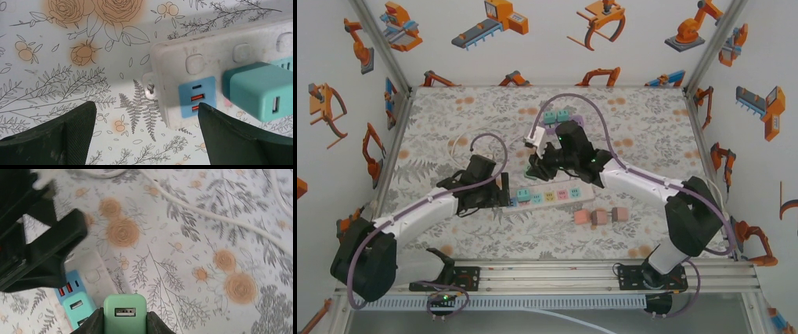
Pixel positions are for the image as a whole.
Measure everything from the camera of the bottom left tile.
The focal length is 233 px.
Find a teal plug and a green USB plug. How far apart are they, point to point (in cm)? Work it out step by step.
Teal plug: at (79, 311), depth ≈ 22.3 cm
Green USB plug: at (125, 329), depth ≈ 13.3 cm
Difference in the image plane ≈ 4.6 cm
Depth difference = 22.3 - 13.3 = 9.0 cm
Straight-line distance = sqrt(difference in the image plane^2 + depth difference^2) = sqrt(4.6^2 + 9.0^2) = 10.1 cm
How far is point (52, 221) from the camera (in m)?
0.293
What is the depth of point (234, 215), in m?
0.324
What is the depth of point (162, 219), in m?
0.324
